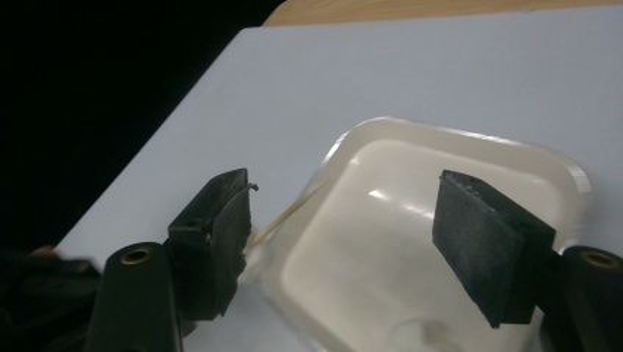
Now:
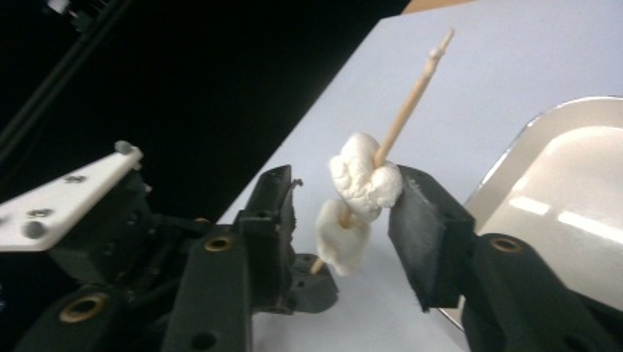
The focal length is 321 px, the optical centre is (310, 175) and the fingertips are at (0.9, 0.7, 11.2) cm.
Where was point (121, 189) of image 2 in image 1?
out of view
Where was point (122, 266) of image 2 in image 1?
out of view
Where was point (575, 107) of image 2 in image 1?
[372, 124]
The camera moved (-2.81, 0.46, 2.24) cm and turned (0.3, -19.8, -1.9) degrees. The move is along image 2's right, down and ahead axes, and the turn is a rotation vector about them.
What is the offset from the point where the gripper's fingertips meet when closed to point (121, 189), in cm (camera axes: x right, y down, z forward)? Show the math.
In image 1: out of view, so can't triangulate
Depth ≈ 16.2 cm
Right of the camera ≈ -9.7 cm
Down from the camera ≈ 0.7 cm
Offset = (right, down, depth) - fingertips = (-9.7, 0.7, 16.2) - (0.9, 0.7, 11.2) = (-10.6, 0.0, 5.0) cm
Between the fingers? no
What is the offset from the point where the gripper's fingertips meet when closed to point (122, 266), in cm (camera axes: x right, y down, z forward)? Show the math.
In image 1: out of view, so can't triangulate
Depth ≈ 16.4 cm
Right of the camera = (x - centre x) * depth / focal length = (122 - 310) * 16.4 / 321 = -9.6 cm
Down from the camera = (y - centre y) * depth / focal length = (266 - 175) * 16.4 / 321 = 4.6 cm
Offset = (right, down, depth) - fingertips = (-9.6, 4.6, 16.4) - (0.9, 0.7, 11.2) = (-10.5, 3.9, 5.2) cm
Between the fingers? no
